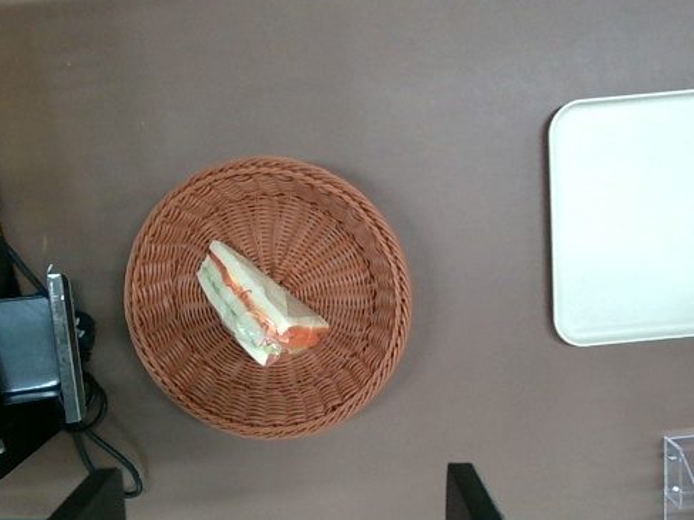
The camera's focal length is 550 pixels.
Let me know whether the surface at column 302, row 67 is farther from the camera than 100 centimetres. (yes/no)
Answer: no
